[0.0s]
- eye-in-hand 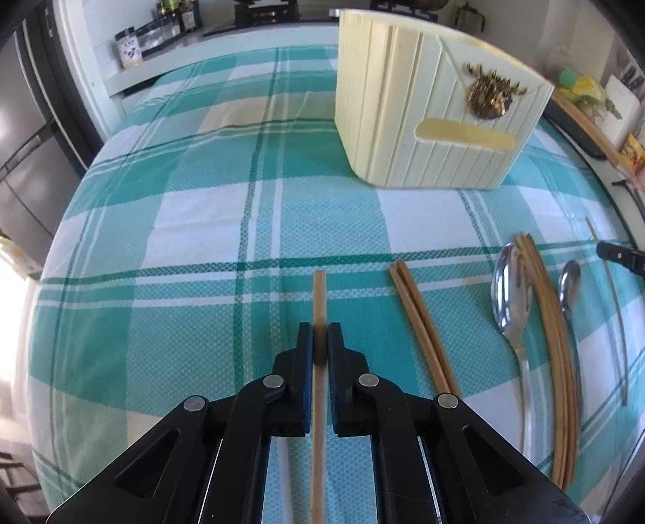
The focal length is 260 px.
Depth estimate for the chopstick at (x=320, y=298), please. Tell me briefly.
About 5.2 in.
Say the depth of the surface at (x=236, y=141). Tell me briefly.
Somewhere near 8.7 in.
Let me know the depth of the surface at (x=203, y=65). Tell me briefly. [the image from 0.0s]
Roughly 14.5 in from the viewpoint.
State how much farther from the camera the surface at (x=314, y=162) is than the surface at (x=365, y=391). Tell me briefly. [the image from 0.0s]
Roughly 5.4 in.
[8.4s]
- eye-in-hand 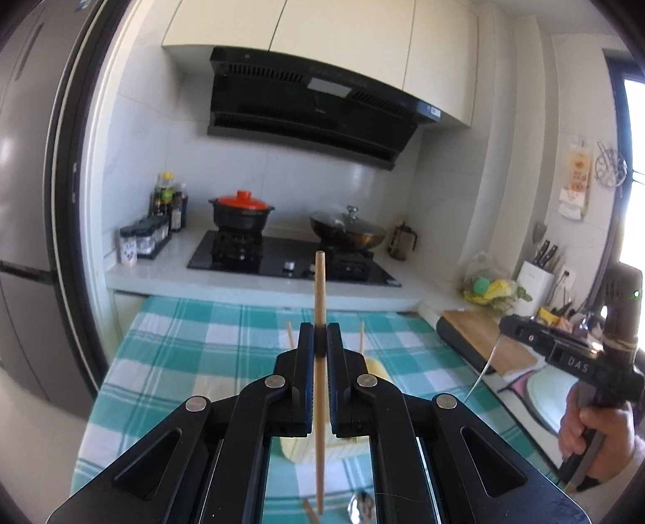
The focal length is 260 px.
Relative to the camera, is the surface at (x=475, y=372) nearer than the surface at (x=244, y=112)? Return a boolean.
True
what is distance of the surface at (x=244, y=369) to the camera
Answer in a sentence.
The depth is 18.5 in.
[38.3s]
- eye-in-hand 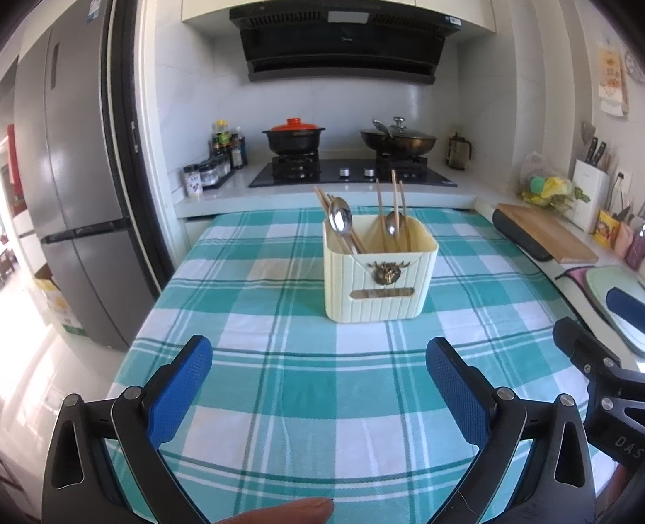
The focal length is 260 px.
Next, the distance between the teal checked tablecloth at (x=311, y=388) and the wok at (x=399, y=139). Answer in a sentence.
The distance is about 33.2 in.
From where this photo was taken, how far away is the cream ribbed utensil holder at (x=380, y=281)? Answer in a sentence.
It's roughly 13.4 in from the lens.
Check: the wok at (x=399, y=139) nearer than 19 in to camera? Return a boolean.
False
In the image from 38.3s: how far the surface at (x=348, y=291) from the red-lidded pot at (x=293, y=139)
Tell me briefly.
Around 28.6 in, point to point.
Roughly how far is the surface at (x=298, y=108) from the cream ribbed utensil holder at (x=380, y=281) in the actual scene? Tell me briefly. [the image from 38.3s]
About 42.9 in, straight-line.
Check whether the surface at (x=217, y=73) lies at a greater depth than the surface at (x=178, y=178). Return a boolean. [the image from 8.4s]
False
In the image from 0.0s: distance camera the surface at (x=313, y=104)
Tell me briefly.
Approximately 10.2 in.
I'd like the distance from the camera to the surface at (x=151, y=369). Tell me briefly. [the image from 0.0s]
Roughly 4.7 in from the viewpoint.
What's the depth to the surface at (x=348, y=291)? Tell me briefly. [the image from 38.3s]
Roughly 13.9 in.
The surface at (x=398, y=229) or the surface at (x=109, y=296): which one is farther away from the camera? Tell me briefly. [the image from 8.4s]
the surface at (x=398, y=229)
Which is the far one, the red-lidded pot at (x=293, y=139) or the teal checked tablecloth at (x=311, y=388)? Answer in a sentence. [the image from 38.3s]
The more distant is the red-lidded pot.
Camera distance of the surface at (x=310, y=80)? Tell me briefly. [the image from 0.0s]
About 12.0 in from the camera.
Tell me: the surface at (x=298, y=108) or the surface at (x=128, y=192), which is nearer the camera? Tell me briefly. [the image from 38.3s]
the surface at (x=128, y=192)
